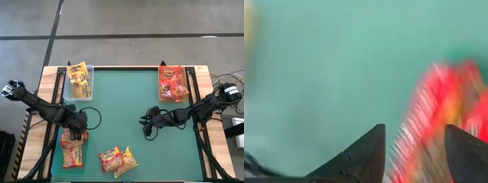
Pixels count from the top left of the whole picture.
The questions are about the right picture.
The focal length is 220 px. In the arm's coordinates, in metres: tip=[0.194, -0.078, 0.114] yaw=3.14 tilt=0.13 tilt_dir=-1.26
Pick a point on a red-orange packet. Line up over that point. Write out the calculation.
Red-orange packet: at (447, 108)
Where the gripper would land: (411, 89)
Offset right in the image: about 0.034 m
Offset up in the image: about -0.013 m
Image right, in the arm's axes = (cos(yaw), sin(yaw)) = (cos(3.14), sin(3.14)) = (-1.000, 0.002)
Image up, in the arm's axes = (-sin(yaw), cos(yaw)) = (-0.002, -1.000)
Move = offset right * image right + offset up * image up = 0.034 * (-1.000, 0.002) + (-0.013) * (-0.002, -1.000) = (-0.034, 0.013) m
Target = tip + move = (0.194, -0.078) + (-0.034, 0.013) = (0.160, -0.065) m
Distance to move = sqrt((-0.034)^2 + 0.013^2) = 0.036 m
Lined up before moving (within 0.02 m)? 0.036 >= 0.02, so no
